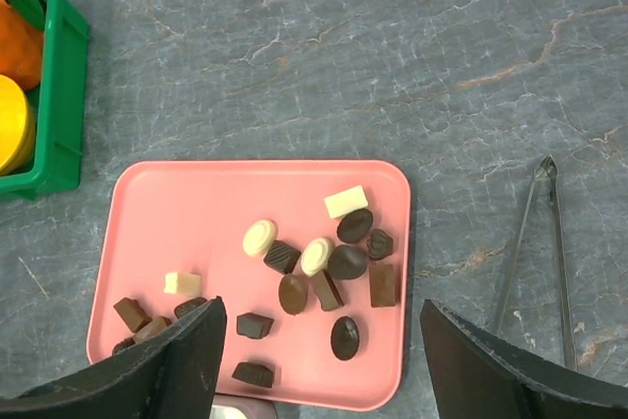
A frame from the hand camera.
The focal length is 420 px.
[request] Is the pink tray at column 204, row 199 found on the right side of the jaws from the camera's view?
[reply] no
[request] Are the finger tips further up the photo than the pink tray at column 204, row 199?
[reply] no
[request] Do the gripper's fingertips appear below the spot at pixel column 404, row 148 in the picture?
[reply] yes
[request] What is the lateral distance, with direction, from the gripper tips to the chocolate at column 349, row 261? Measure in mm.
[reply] 21 mm right
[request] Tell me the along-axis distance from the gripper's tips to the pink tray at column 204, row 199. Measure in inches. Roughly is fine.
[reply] about 9 in
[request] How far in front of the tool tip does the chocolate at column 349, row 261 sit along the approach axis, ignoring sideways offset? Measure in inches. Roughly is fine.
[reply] about 6 in
